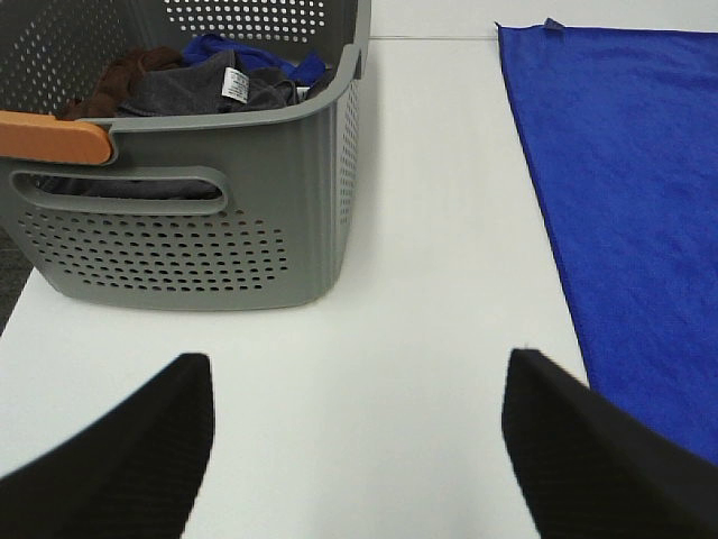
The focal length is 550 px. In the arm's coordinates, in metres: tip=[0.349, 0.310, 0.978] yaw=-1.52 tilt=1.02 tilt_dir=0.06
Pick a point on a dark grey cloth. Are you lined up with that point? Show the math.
Dark grey cloth: at (187, 90)
Spot straight below the gripper: below the picture
Error right in the picture ≈ -0.150 m
Error up in the picture ≈ 0.363 m
Picture right, in the arm's axes = (cos(yaw), sin(yaw)) = (cos(-1.52), sin(-1.52)) = (0.051, -0.999)
Picture up, in the arm's axes = (-sin(yaw), cos(yaw)) = (0.999, 0.051)
Move = error right · picture right + error up · picture up = -0.150 · (0.051, -0.999) + 0.363 · (0.999, 0.051) = (0.355, 0.168) m
Target = tip + move = (0.349, 0.310) + (0.355, 0.168) = (0.704, 0.478) m
Distance to move = √(0.355² + 0.168²) = 0.393 m
Lined up (within 0.02 m)? 0.393 ≥ 0.02, so no
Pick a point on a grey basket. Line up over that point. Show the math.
Grey basket: at (263, 246)
Spot straight below the gripper: below the picture
Error right in the picture ≈ -0.061 m
Error up in the picture ≈ 0.172 m
Picture right, in the arm's axes = (cos(yaw), sin(yaw)) = (cos(-1.52), sin(-1.52)) = (0.051, -0.999)
Picture up, in the arm's axes = (-sin(yaw), cos(yaw)) = (0.999, 0.051)
Move = error right · picture right + error up · picture up = -0.061 · (0.051, -0.999) + 0.172 · (0.999, 0.051) = (0.169, 0.070) m
Target = tip + move = (0.349, 0.310) + (0.169, 0.070) = (0.518, 0.380) m
Distance to move = √(0.169² + 0.070²) = 0.183 m
Lined up before the move (within 0.02 m)? 0.183 ≥ 0.02, so no
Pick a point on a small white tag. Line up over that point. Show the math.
Small white tag: at (236, 87)
Spot straight below the gripper: below the picture
Error right in the picture ≈ -0.109 m
Error up in the picture ≈ 0.374 m
Picture right, in the arm's axes = (cos(yaw), sin(yaw)) = (cos(-1.52), sin(-1.52)) = (0.051, -0.999)
Picture up, in the arm's axes = (-sin(yaw), cos(yaw)) = (0.999, 0.051)
Move = error right · picture right + error up · picture up = -0.109 · (0.051, -0.999) + 0.374 · (0.999, 0.051) = (0.368, 0.128) m
Target = tip + move = (0.349, 0.310) + (0.368, 0.128) = (0.717, 0.438) m
Distance to move = √(0.368² + 0.128²) = 0.390 m
Lined up before the move (within 0.02 m)? 0.390 ≥ 0.02, so no
